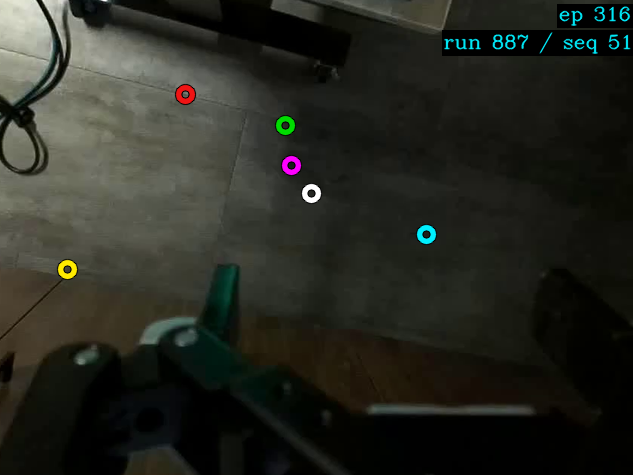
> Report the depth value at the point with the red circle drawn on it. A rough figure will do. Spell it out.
one hundred twenty-two centimetres
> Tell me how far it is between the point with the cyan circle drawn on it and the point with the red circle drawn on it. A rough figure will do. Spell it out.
sixty-six centimetres
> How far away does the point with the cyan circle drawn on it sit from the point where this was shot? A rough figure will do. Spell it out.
one hundred thirty-seven centimetres
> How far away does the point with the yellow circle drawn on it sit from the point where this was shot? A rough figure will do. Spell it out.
one hundred twenty-eight centimetres
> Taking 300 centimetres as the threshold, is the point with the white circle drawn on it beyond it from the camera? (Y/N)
N
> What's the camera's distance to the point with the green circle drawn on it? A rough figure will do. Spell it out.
one hundred twenty-seven centimetres
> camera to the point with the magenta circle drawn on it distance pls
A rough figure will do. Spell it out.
one hundred twenty-nine centimetres
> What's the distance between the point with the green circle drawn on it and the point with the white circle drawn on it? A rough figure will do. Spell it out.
seventeen centimetres
